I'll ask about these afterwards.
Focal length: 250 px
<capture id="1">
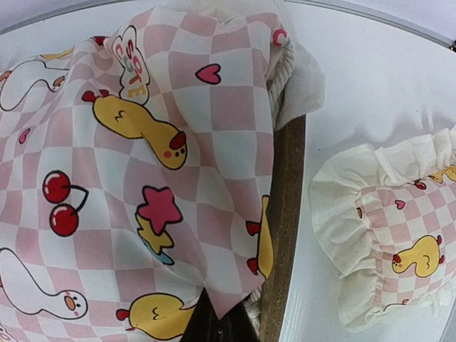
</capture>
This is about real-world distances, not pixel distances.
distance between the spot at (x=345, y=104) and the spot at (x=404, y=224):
13.1 centimetres
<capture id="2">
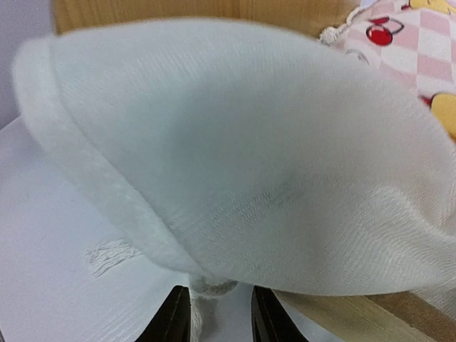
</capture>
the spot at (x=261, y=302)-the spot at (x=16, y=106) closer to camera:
the spot at (x=261, y=302)
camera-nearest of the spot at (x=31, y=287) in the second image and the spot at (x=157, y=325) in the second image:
the spot at (x=157, y=325) in the second image
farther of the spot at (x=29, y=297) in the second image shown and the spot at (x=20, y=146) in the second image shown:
the spot at (x=20, y=146) in the second image shown
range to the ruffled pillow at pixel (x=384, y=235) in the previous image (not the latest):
17.1 centimetres
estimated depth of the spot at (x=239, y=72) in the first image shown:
10.8 centimetres
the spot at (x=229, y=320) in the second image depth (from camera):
13.2 centimetres
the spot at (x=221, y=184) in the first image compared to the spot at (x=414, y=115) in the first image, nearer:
the spot at (x=221, y=184) in the first image
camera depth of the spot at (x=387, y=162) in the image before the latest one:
18.6 centimetres
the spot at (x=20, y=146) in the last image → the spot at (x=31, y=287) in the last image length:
20.1 centimetres
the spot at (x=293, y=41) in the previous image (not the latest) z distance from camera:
23.1 centimetres
